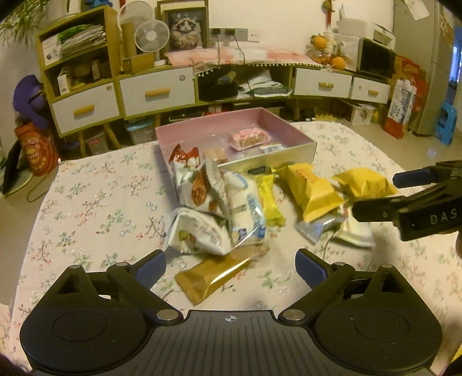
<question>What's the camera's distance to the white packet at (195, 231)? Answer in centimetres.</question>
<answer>22.7</answer>
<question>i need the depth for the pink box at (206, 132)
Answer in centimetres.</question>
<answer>46.5</answer>
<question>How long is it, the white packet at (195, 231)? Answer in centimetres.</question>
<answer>6.9</answer>
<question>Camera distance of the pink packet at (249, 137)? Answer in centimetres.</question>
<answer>40.2</answer>
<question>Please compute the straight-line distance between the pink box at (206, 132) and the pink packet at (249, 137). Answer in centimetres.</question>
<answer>11.5</answer>
